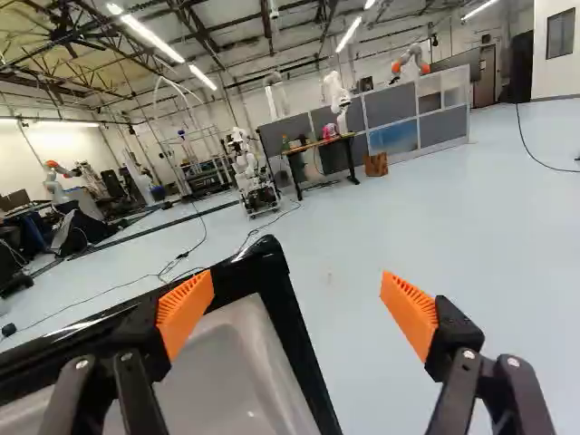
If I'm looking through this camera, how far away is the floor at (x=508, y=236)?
Depth: 1.31 metres.
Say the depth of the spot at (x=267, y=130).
Maybe 3.32 metres.
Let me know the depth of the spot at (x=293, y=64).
It's about 6.81 metres away.
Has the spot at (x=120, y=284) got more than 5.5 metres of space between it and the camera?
no
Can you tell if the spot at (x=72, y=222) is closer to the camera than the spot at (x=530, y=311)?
no
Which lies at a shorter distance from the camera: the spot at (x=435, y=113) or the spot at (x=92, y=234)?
The spot at (x=435, y=113) is closer.
